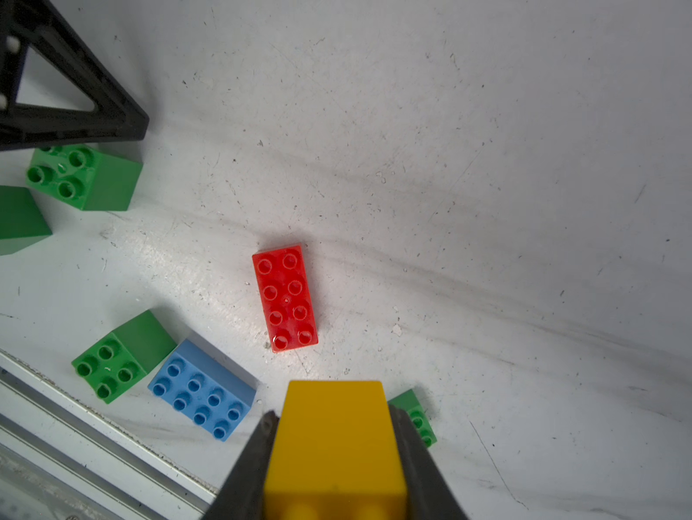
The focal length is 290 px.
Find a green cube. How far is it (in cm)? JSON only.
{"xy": [125, 355], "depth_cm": 17.2}
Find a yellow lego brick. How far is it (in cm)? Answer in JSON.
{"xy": [334, 473], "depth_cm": 6.9}
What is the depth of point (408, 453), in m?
0.074
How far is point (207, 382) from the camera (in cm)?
19.8
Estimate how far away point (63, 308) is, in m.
0.201
